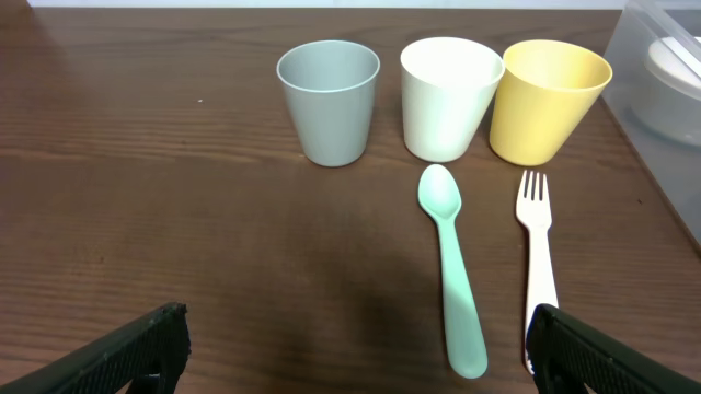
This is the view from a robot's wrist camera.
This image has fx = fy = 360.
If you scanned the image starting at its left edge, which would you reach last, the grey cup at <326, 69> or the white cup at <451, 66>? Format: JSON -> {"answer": "the white cup"}
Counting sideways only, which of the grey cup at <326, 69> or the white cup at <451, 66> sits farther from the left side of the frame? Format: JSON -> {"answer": "the white cup"}
